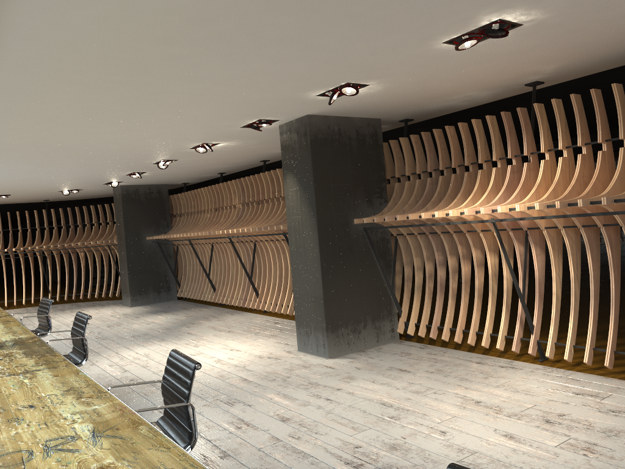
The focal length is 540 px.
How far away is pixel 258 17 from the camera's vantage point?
3185 millimetres

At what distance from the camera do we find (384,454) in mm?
3539

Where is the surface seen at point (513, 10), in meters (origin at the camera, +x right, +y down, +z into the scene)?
(1.27, -1.36, 3.42)

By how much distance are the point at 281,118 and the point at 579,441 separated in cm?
431

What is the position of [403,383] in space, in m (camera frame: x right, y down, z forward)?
(0.84, 1.46, 5.00)

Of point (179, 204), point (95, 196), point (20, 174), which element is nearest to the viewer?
point (20, 174)

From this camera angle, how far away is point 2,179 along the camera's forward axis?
377 inches

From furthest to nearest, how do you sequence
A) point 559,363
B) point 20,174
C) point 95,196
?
point 95,196
point 20,174
point 559,363

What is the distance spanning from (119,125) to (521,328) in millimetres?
4725

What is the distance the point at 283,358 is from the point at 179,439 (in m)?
3.52

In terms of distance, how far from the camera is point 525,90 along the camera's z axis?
584cm

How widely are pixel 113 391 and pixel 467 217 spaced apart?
13.3ft

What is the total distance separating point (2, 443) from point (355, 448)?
222 cm

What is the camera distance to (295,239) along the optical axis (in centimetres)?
651

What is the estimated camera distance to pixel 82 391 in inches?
114

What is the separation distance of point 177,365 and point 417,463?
63.3 inches

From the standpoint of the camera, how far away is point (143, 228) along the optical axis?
12.5 metres

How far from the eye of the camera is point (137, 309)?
38.8 ft

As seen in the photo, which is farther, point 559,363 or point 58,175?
point 58,175

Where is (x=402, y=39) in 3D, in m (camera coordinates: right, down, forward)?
(0.63, -1.30, 3.80)

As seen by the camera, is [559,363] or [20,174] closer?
[559,363]

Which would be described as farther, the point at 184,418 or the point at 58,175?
the point at 58,175

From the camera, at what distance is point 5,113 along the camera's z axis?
16.2ft
